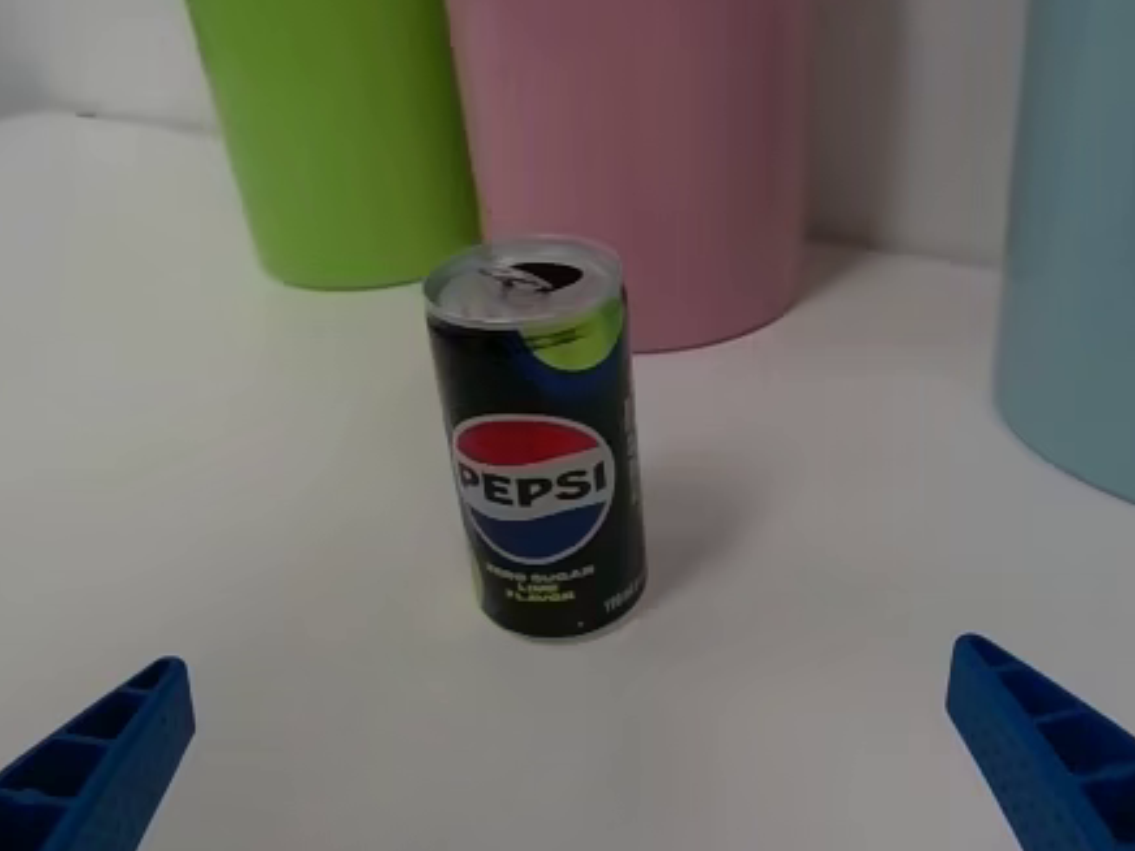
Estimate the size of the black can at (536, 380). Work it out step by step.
Real size ≈ 11.2 cm
Edge pixels: (517, 240), (573, 637)
Apparent size = √((573 − 517)² + (637 − 240)²) = 401 px
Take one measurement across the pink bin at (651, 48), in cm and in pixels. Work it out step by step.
Real size ≈ 13.6 cm
Edge pixels: (458, 69), (805, 33)
Apparent size = √((805 − 458)² + (69 − 33)²) = 349 px
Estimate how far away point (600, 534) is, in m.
0.28
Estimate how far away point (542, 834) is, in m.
0.24
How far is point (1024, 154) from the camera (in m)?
0.32
